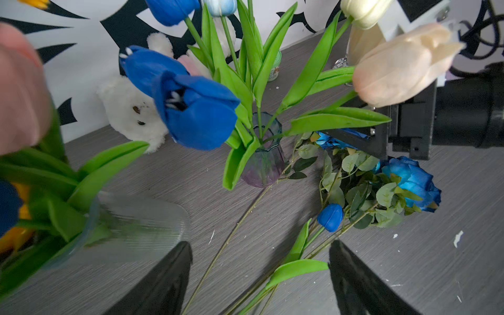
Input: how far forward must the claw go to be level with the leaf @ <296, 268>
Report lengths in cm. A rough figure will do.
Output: 10 cm
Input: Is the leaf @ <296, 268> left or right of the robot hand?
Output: Right
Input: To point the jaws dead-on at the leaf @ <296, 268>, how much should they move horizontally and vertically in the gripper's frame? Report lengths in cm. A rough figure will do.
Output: 6 cm right; 18 cm down
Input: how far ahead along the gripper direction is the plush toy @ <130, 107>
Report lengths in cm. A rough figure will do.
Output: 25 cm
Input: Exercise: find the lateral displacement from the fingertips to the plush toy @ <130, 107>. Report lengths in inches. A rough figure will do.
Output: 9 in left
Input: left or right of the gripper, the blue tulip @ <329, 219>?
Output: Right
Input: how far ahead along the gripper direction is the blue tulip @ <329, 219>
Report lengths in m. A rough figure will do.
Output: 0.15 m
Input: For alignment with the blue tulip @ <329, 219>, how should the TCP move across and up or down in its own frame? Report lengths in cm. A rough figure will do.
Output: 12 cm right; 13 cm down
